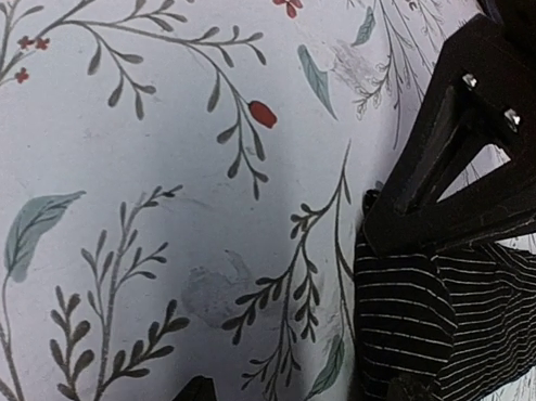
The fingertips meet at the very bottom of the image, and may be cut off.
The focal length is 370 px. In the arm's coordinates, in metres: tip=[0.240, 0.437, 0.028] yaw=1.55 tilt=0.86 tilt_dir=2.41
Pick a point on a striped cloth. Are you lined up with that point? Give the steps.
Striped cloth: at (464, 319)
Where the gripper would land if lowered vertically: (265, 377)
Offset right in the picture ~ 0.102 m
Offset up in the picture ~ 0.006 m
Picture right, in the arm's axes = (cos(yaw), sin(yaw)) = (cos(1.55), sin(1.55)) = (0.021, 1.000)
Picture up, in the arm's axes = (-sin(yaw), cos(yaw)) = (-1.000, 0.021)
Move = offset right * picture right + offset up * picture up = 0.102 * (0.021, 1.000) + 0.006 * (-1.000, 0.021) = (-0.004, 0.102) m
New position = tip + move = (0.240, 0.437) + (-0.004, 0.102) = (0.236, 0.539) m
Length of the move = sqrt((-0.004)**2 + 0.102**2) = 0.102 m
Lined up (within 0.02 m)? 0.102 >= 0.02, so no
